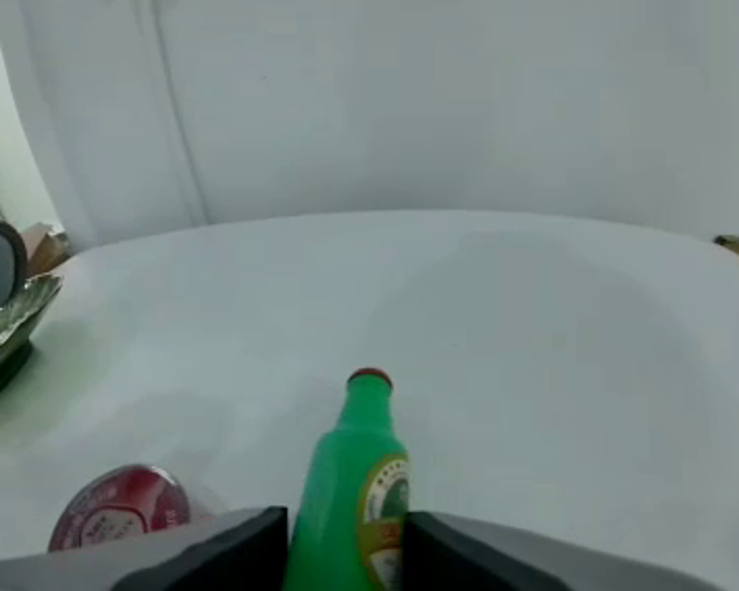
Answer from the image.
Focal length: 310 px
Is it the case that the spot at pixel x=311, y=490 is closer to the camera than the spot at pixel x=569, y=188?
yes
Is the spot at pixel x=69, y=423 further away from the camera than the spot at pixel x=80, y=331?
no
Report the depth value at the spot at pixel x=488, y=242. No need to be exact.
33 centimeters
Does the spot at pixel x=417, y=75 lie beyond 30 centimeters of the camera?
yes
the depth at the spot at pixel x=111, y=290? No need to be exact.
31 centimeters
Tell me the distance between the spot at pixel x=69, y=423 and the spot at pixel x=417, y=75. No need to be exact.
56 centimeters
